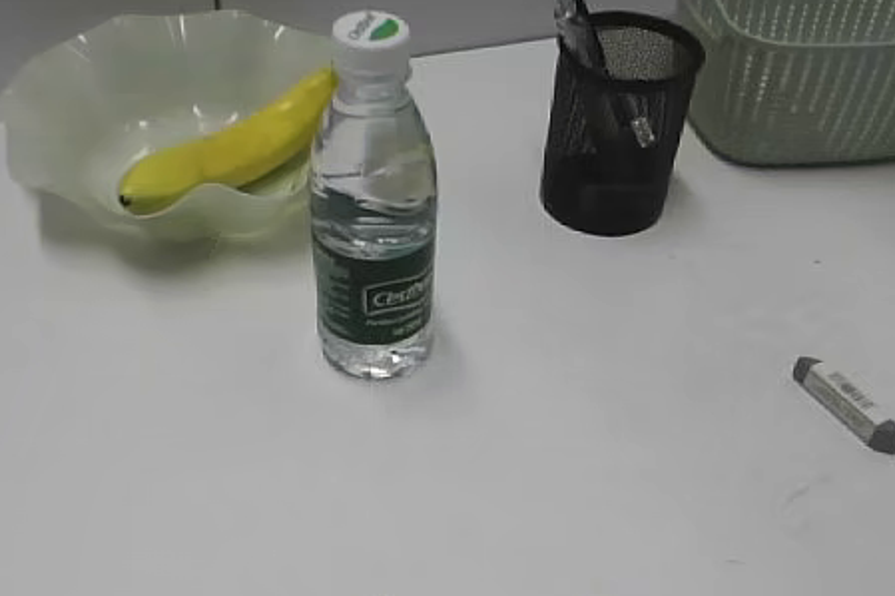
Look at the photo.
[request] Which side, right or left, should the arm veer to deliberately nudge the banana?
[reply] Left
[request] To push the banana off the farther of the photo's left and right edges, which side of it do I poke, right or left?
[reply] Left
